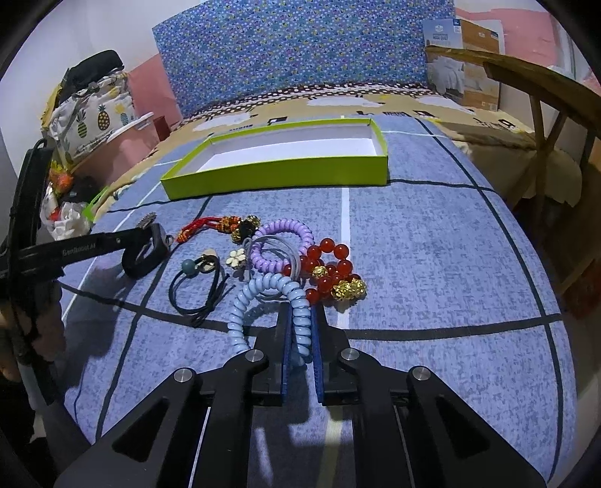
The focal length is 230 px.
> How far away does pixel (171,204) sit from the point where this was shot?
About 270 millimeters
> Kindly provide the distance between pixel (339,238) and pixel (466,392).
About 141 millimeters
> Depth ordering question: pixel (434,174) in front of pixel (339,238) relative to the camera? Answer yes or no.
No
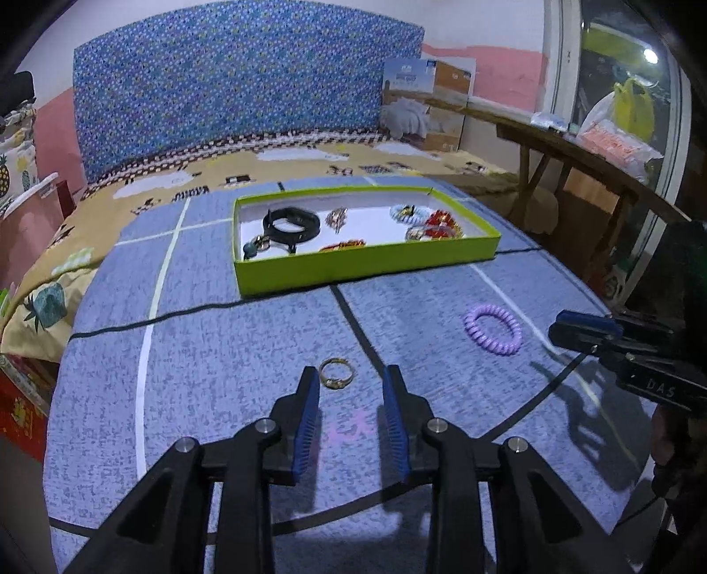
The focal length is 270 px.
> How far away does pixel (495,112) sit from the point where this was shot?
About 1022 millimeters
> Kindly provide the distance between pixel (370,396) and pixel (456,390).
About 57 millimeters
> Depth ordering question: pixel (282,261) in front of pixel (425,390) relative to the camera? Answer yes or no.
No
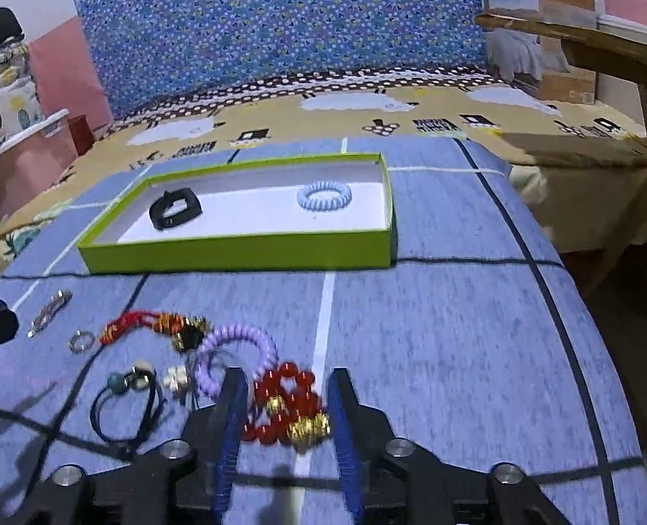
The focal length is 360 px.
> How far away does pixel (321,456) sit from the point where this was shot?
About 153 millimeters
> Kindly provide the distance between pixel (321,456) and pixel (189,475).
About 103 millimeters
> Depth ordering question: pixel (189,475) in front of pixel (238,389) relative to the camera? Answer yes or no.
Yes
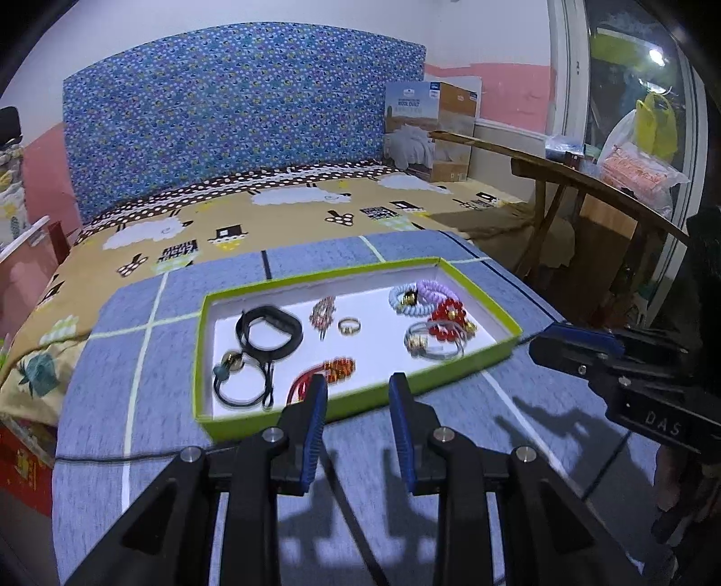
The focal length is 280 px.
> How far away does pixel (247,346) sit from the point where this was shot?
About 226 millimeters
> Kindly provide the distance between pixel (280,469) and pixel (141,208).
About 1265 millimeters
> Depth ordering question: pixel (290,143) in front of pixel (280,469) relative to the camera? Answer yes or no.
No
